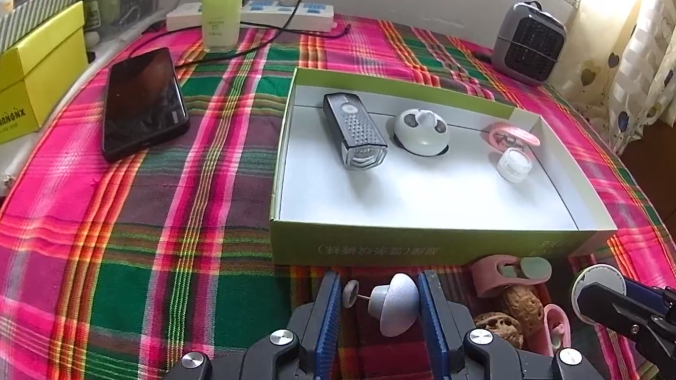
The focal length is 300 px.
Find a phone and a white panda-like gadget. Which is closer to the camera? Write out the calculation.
Phone: at (143, 103), depth ≈ 17.9 cm
White panda-like gadget: at (421, 133), depth ≈ 21.9 cm
Depths: 17.9 < 21.9
Answer: phone
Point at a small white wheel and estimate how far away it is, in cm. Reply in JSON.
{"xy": [350, 291], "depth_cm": 12.1}
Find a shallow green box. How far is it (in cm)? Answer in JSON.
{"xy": [429, 247], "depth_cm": 14.5}
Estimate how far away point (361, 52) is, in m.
0.340
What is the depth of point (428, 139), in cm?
21.9
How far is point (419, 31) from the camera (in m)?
0.486
